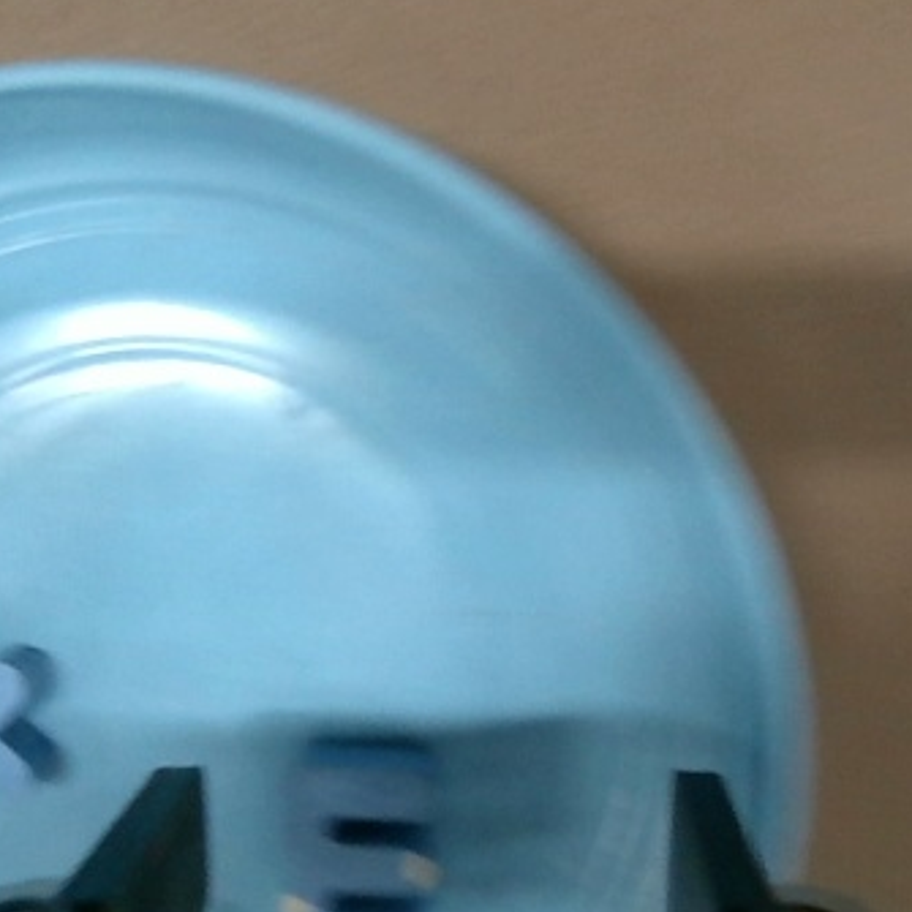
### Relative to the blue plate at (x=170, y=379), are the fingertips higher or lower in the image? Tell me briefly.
In the image, the fingertips appear lower than the blue plate at (x=170, y=379).

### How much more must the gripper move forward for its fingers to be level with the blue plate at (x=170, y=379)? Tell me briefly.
Estimated 1.1 centimetres.

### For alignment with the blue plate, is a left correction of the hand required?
Yes

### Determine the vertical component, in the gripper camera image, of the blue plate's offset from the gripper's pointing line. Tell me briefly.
The blue plate is 7.3 centimetres up.

